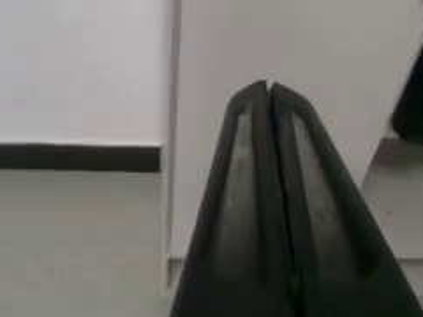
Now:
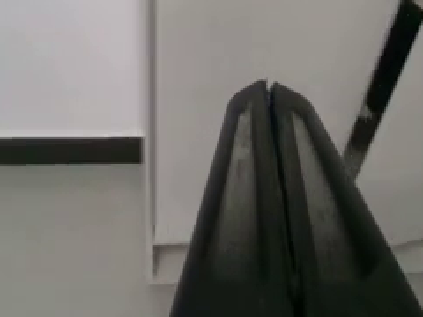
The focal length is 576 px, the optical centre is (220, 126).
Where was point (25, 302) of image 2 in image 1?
[38, 310]
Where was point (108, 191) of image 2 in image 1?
[125, 200]
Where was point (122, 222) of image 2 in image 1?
[138, 233]
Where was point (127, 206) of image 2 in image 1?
[144, 216]
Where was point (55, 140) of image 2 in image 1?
[74, 146]
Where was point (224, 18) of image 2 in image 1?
[249, 36]
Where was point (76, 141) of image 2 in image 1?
[95, 149]
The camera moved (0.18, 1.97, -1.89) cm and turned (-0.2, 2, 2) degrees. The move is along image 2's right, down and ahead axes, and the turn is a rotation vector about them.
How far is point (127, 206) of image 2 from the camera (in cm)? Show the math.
Match in image 1: (144, 216)
Lens distortion: small
Corrected for the turn = (144, 216) rotated by (0.2, -2, -2) degrees = (127, 217)
Parallax in y = 217 - 206 = 11 px
Pixels from centre = 217 - 126 = 91 px
Depth = (focal length * move down - pixels from centre * move ahead) / parallax = (576 * 1.97 - 91 * (-1.89)) / 11 = (1134.72 - (-171.99)) / 11 = 1306.71 / 11 = 118.8 cm
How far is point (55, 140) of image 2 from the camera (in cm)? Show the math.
Match in image 1: (74, 146)
Lens distortion: small
Corrected for the turn = (74, 146) rotated by (0.2, -2, -2) degrees = (53, 150)
Parallax in y = 150 - 140 = 10 px
Pixels from centre = 150 - 126 = 24 px
Depth = (focal length * move down - pixels from centre * move ahead) / parallax = (576 * 1.97 - 24 * (-1.89)) / 10 = (1134.72 - (-45.36)) / 10 = 1180.08 / 10 = 118.0 cm
